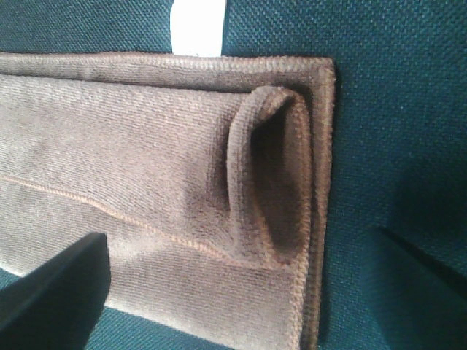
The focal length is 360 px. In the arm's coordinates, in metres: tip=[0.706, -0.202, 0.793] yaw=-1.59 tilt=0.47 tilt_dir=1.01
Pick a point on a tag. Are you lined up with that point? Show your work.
Tag: pixel (198, 25)
Spot straight below the gripper: (243, 248)
Offset right in the picture ≈ -0.030 m
Offset up in the picture ≈ 0.082 m
Picture right, in the arm's axes = (cos(yaw), sin(yaw)) = (cos(-1.59), sin(-1.59)) = (-0.019, -1.000)
Picture up, in the arm's axes = (-sin(yaw), cos(yaw)) = (1.000, -0.019)
Move = offset right × picture right + offset up × picture up = -0.030 × (-0.019, -1.000) + 0.082 × (1.000, -0.019) = (0.083, 0.028) m
Goal = tip + move = (0.706, -0.202) + (0.083, 0.028) = (0.789, -0.174) m
Length of the move = √(0.083² + 0.028²) = 0.088 m
Lined up (within 0.02 m)? 0.088 ≥ 0.02, so no
